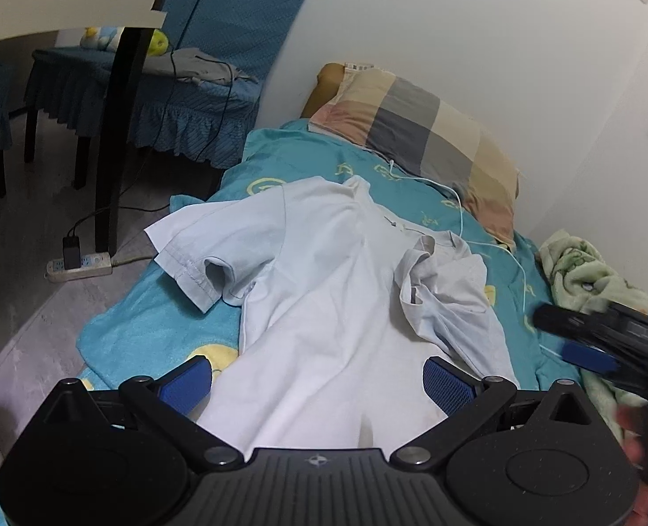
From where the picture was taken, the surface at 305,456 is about 6 cm away.
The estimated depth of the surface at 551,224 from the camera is 124 cm.
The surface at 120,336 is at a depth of 22 cm.
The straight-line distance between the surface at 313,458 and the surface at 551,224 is 159 cm.
